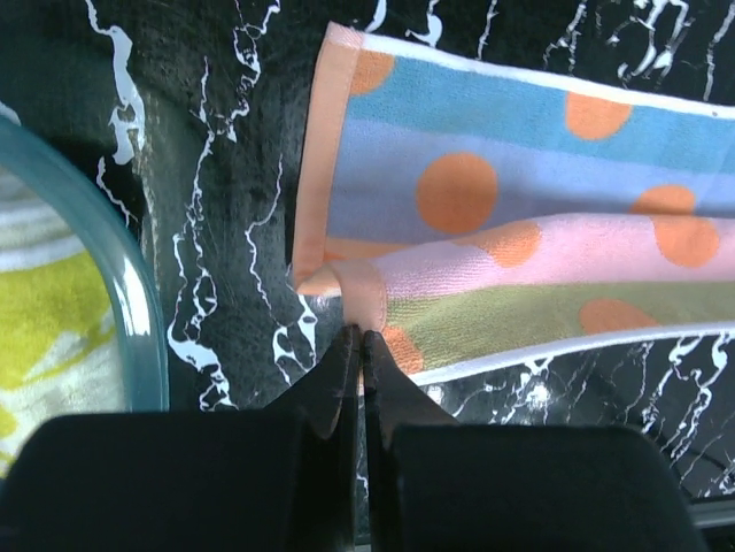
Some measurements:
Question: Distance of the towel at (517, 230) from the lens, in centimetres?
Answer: approximately 20.3 centimetres

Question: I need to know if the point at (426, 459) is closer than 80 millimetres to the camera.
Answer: yep

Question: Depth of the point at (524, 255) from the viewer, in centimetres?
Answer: approximately 20.0 centimetres

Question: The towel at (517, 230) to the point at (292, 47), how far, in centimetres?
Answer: approximately 12.5 centimetres

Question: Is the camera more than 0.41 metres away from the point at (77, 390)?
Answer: nope

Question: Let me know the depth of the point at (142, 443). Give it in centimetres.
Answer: approximately 3.2 centimetres

